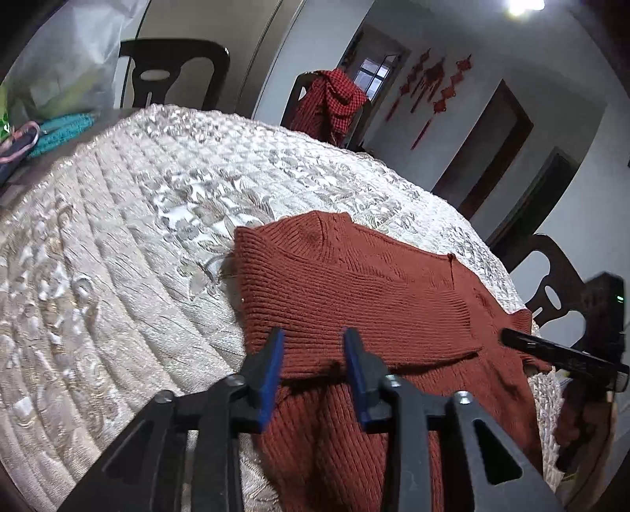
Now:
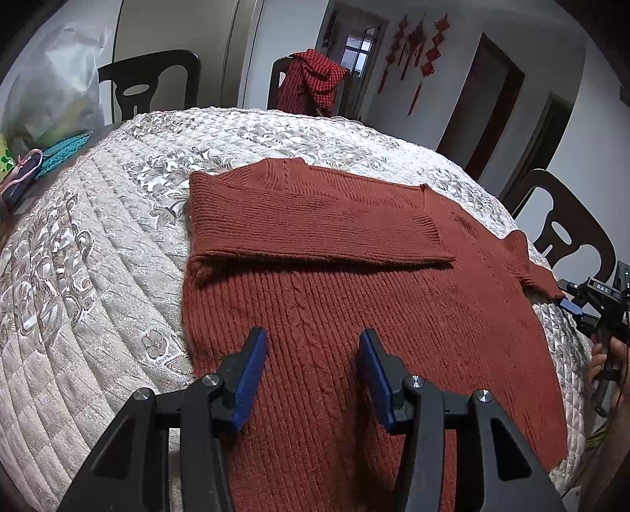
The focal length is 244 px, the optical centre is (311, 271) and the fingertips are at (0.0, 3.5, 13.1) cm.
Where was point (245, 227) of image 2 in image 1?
[314, 327]
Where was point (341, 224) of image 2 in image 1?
[401, 318]
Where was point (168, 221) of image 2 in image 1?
[205, 288]
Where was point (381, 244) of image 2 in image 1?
[432, 341]
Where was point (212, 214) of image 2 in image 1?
[275, 304]
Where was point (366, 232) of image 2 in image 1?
[421, 327]
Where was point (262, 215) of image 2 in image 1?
[329, 306]
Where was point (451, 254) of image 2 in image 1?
[479, 343]
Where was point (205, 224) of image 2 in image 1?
[268, 321]
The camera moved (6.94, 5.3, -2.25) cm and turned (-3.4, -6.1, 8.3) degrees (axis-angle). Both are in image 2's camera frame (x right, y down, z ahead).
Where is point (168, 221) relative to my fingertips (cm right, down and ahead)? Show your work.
Match in image 1: (205, 288)
Lens distortion: too large to triangulate
Depth by eye ~ 17.5 cm
Right of the camera ~ -11.9 cm
Down from the camera ~ -4.1 cm
Offset = (right, down, depth) - fingertips = (-11.9, -4.1, 17.5) - (0.0, 3.5, 13.1) = (-11.9, -7.6, 4.4) cm
Between the fingers? no
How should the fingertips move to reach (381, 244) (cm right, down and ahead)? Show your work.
Match in image 1: (432, 341)
Lens distortion: too large to triangulate
Depth by eye ~ 18.9 cm
Right of the camera ~ 5.6 cm
Down from the camera ~ -2.1 cm
Offset = (right, down, depth) - fingertips = (5.6, -2.1, 18.9) - (0.0, 3.5, 13.1) = (5.6, -5.6, 5.8) cm
Between the fingers? no
